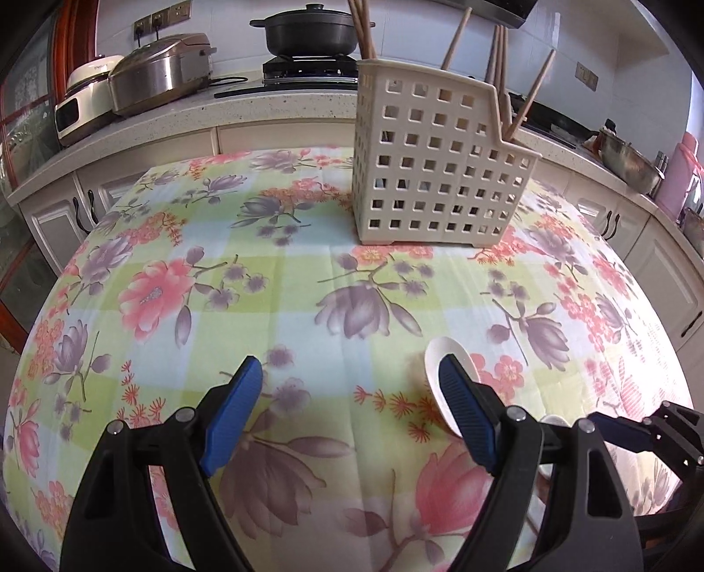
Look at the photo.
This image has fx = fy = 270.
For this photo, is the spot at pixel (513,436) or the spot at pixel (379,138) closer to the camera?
The spot at pixel (513,436).
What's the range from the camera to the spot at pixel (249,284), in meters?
0.189 m.
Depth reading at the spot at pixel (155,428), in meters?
0.066 m.
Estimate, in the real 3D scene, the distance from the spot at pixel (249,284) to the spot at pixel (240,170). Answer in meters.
0.228 m.
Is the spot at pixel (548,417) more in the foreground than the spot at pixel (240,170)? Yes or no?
Yes.
